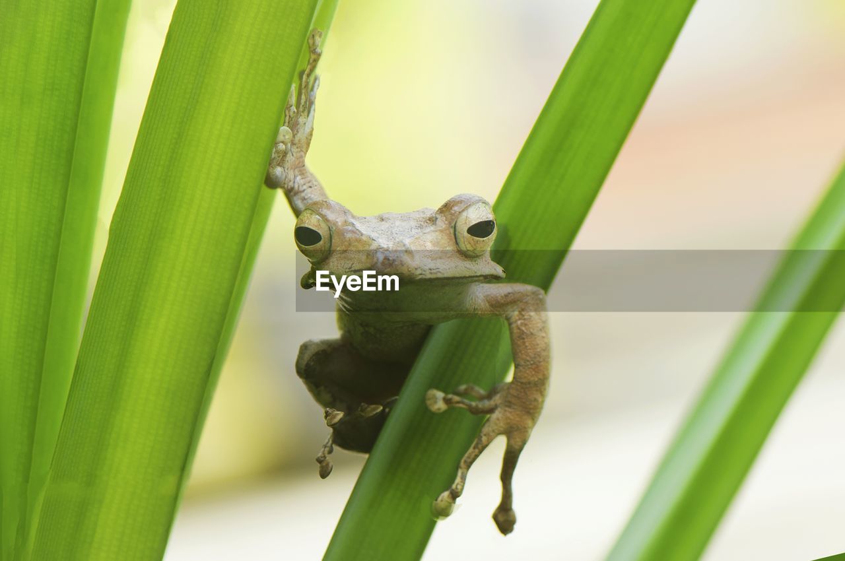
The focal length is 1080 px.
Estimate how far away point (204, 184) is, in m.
0.090
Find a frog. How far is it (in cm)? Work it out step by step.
Location: (410, 310)
Opposite edges: (288, 97), (515, 523)
Span in pixels = sqrt((515 - 288)^2 + (523 - 97)^2) = 483 px
Real span: about 4.8 cm
Distance from the camera = focal length * real span / span in pixels = 1080 * 4.8 / 483 = 10.7 cm
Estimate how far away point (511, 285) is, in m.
0.107
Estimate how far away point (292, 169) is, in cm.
11.7
